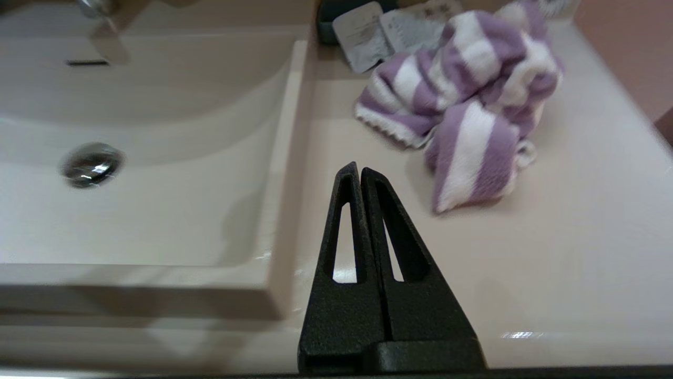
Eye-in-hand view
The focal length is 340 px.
Q1. Where along the depth axis is the point at column 559, row 95, counting from the camera?
A. 38.5 centimeters
B. 66.9 centimeters
A1. A. 38.5 centimeters

Q2. Where along the depth axis is the point at column 140, row 310, counting from the camera?
A. 26.8 centimeters
B. 15.7 centimeters
A2. A. 26.8 centimeters

Q3. Where along the depth axis is the point at column 44, row 298, counting from the camera?
A. 25.8 centimeters
B. 12.8 centimeters
C. 3.2 centimeters
D. 6.4 centimeters
A3. A. 25.8 centimeters

Q4. Where along the depth axis is the point at column 544, row 96, counting from the camera?
A. 29.1 centimeters
B. 14.2 centimeters
A4. A. 29.1 centimeters

